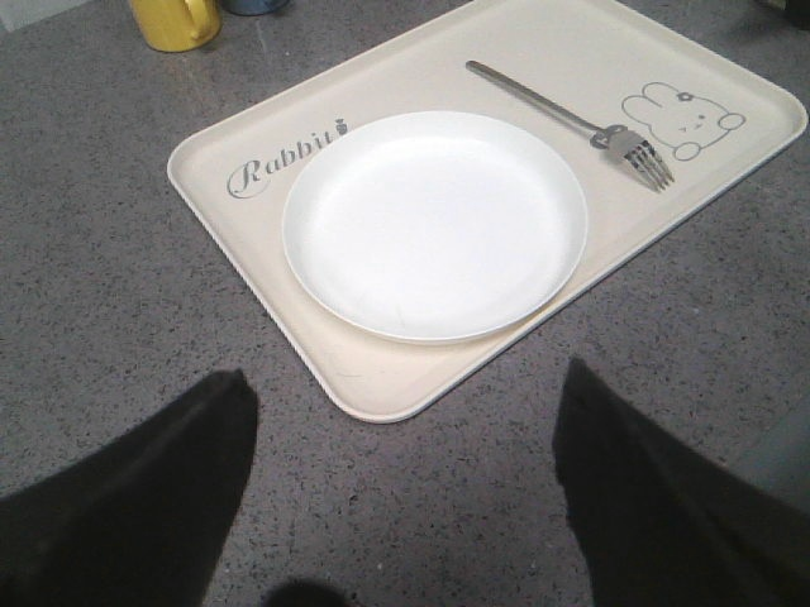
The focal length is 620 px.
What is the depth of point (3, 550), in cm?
6.2
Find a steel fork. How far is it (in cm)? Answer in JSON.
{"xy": [576, 123], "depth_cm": 44.3}
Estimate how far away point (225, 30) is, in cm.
54.7
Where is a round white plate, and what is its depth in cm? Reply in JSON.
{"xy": [433, 224], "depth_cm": 39.2}
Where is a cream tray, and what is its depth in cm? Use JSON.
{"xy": [381, 393], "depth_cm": 32.7}
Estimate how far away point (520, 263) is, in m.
0.369
